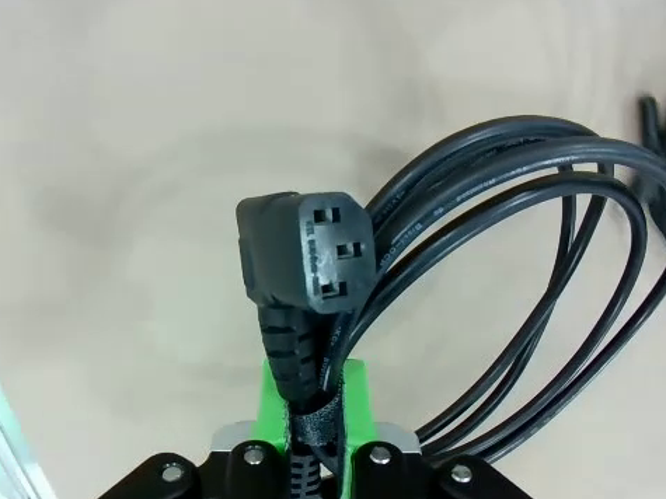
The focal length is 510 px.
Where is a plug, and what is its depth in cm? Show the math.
Pixel: (307, 243)
Opposite edges: (306, 195), (306, 310)
Span in the image = 310 − 195 = 115 px
Physical span ≈ 2.2 cm
Depth = focal length × physical span ÷ span in the image = 510 × 2.2 ÷ 115 = 9.8 cm
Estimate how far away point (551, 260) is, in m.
0.269
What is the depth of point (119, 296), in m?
0.260
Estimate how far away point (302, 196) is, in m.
0.094
